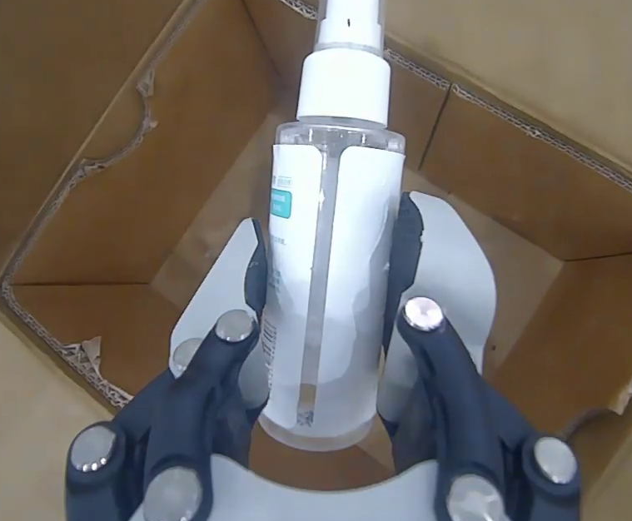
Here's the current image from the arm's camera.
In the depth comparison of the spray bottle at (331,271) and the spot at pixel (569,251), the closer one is the spray bottle at (331,271).
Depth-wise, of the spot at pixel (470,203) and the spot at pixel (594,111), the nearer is the spot at pixel (594,111).
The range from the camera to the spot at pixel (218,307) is 97 mm.
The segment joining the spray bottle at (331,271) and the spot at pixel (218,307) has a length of 33 mm.
